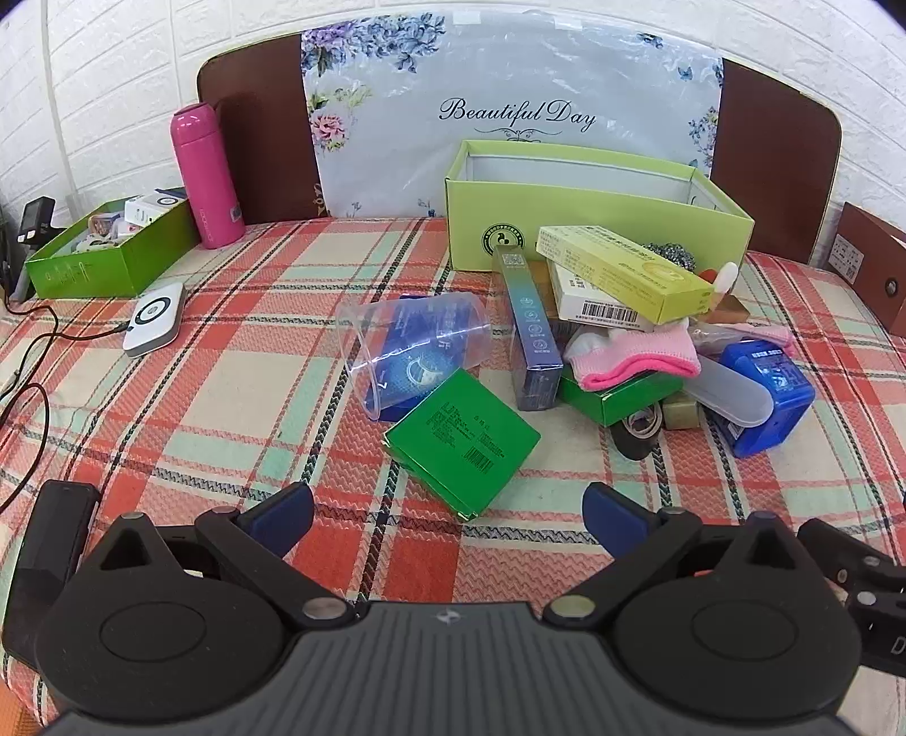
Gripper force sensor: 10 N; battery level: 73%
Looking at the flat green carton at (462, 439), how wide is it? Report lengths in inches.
~2.4 inches

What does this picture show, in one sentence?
A robot gripper faces a table with a plaid cloth, where assorted boxes, a clear plastic cup and other small items are piled in front of an open container.

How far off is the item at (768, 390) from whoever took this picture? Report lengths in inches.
~7.1 inches

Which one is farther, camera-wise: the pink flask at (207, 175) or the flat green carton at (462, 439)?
the pink flask

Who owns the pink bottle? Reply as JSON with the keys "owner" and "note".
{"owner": null, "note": "The photo cannot show who owns the bottle."}

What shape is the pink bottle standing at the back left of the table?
It is a tall cylinder.

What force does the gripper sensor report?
The gripper force sensor reports 10 N.

